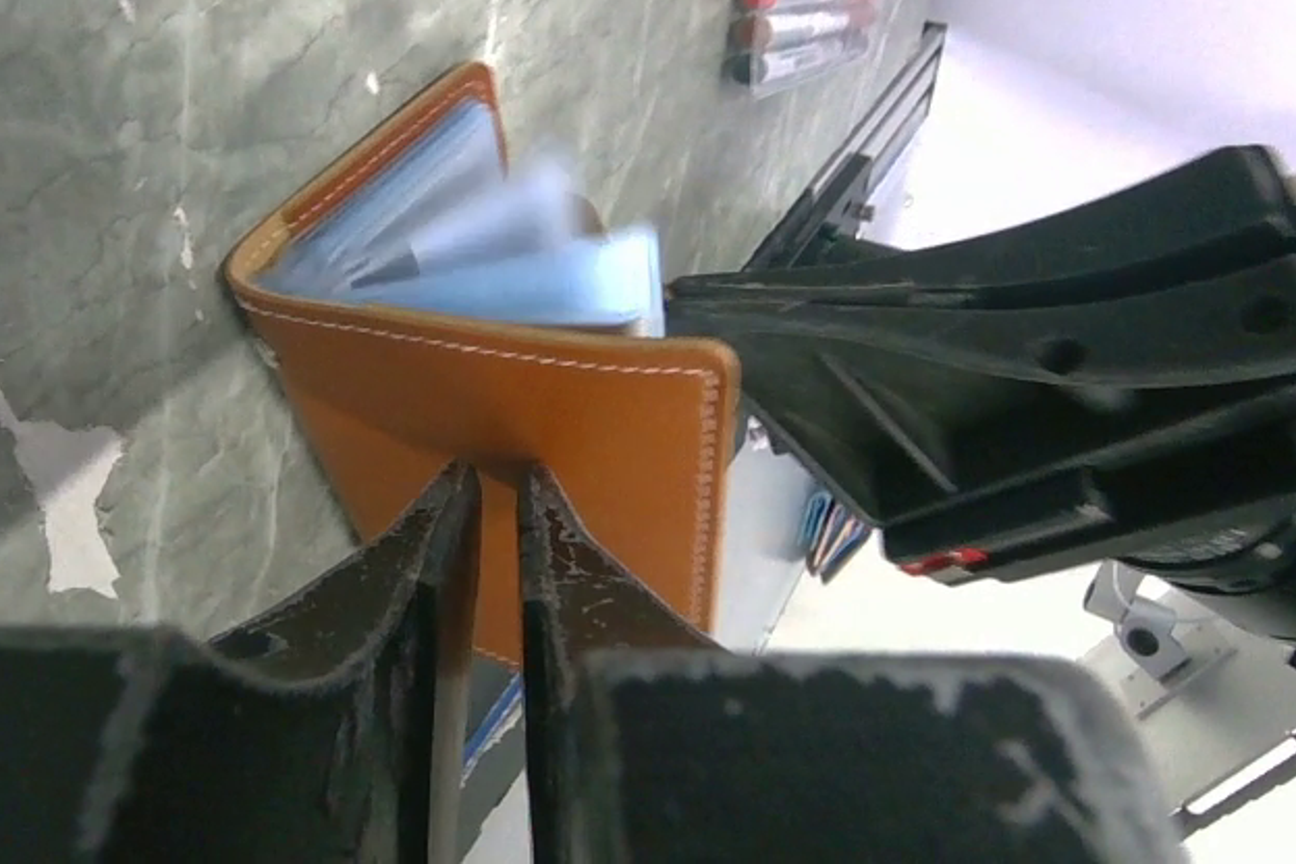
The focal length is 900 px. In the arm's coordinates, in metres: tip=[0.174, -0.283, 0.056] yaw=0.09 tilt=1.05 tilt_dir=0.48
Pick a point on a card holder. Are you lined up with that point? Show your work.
Card holder: pixel (416, 387)
Spot straight below the gripper: (375, 427)
Gap right in the picture ≈ -0.001 m
Gap up in the picture ≈ 0.013 m
Picture right, in the arm's axes = (cos(yaw), sin(yaw)) = (cos(0.09), sin(0.09)) = (0.996, 0.090)
Picture up, in the arm's axes = (-sin(yaw), cos(yaw)) = (-0.090, 0.996)
Move = gap right × picture right + gap up × picture up = -0.001 × (0.996, 0.090) + 0.013 × (-0.090, 0.996) = (-0.002, 0.013) m
Goal = tip + move = (0.174, -0.283) + (-0.002, 0.013) = (0.172, -0.270) m
Length of the move = √((-0.002)² + 0.013²) = 0.013 m
Lined up (within 0.02 m)? 0.013 < 0.02, so yes
